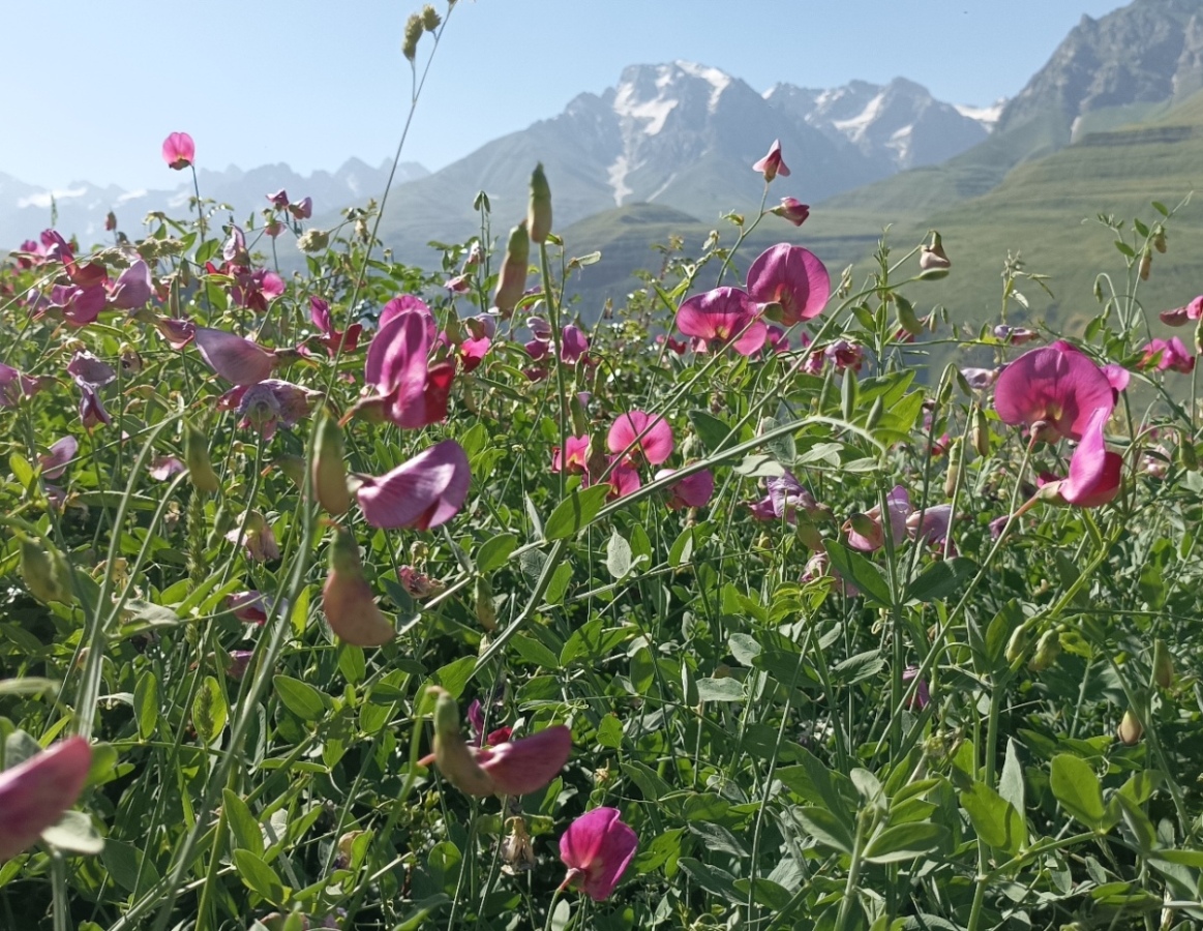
### Straight-line distance, the wilted flower near column 597, row 851 to the seed pod near column 330, row 468?
~14.9 cm

### Where along the depth axis is the point at column 708, row 307, counting from the camera?
~42.2 cm

### Looking at this photo, what's the depth of the flower bud near column 352, row 597?
~22.6 cm

### If I'm looking through this camera, how far away is the magenta flower near column 1053, row 390?
~33.0 cm

### Report the point-to-point distance between the point at column 1059, row 362 and the flower bud near column 352, row 597.
~18.2 cm

### Camera-to-drooping flower near column 494, row 760 range?
~23.1 cm

### Quick one: depth of the wilted flower near column 597, row 851?
~33.3 cm

### Taking depth into account, what's the distance between the magenta flower near column 1053, row 390 and the point at column 708, row 307?
~12.1 cm

